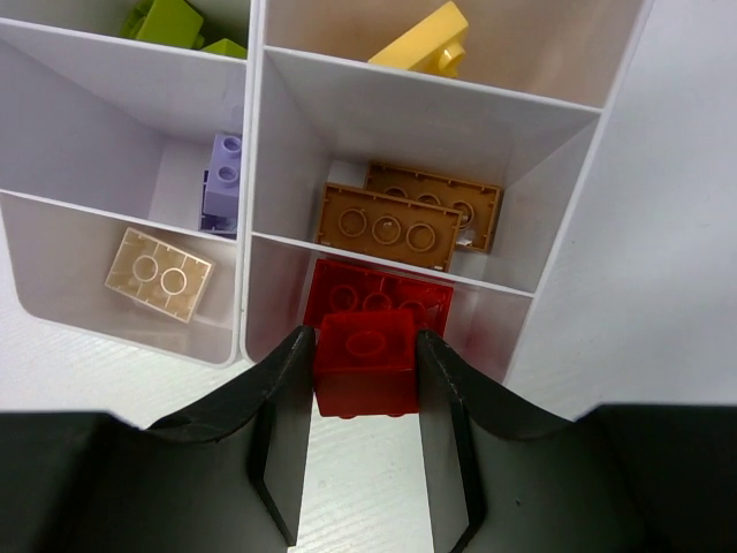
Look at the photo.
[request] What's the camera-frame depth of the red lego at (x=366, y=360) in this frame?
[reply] 0.127 m
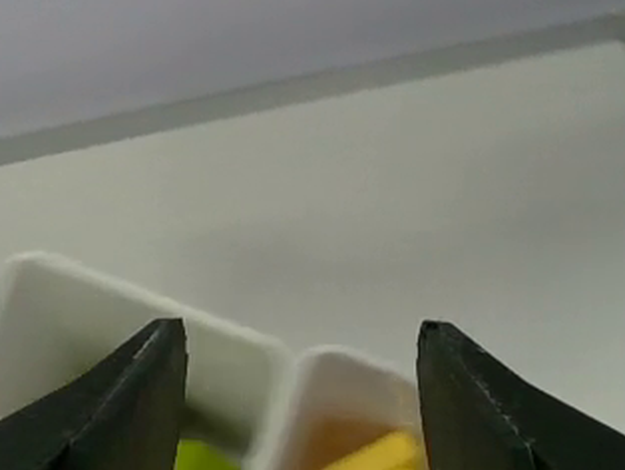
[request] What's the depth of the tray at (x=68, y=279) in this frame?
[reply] 0.230 m
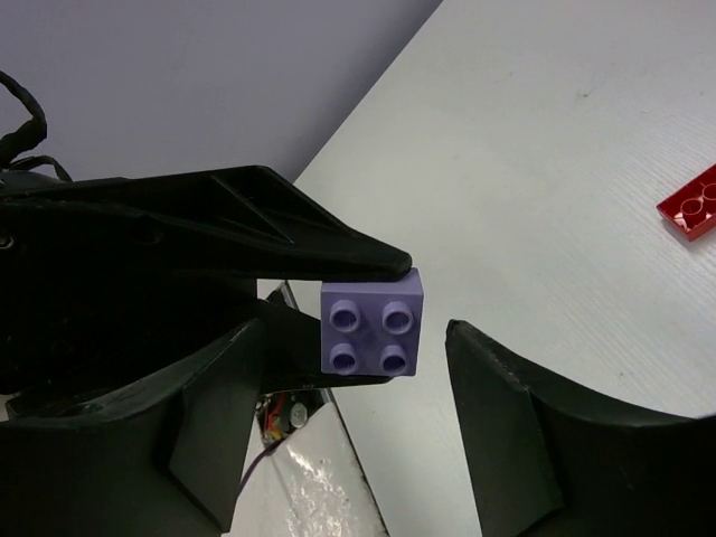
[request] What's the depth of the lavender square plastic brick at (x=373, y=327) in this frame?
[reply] 0.139 m
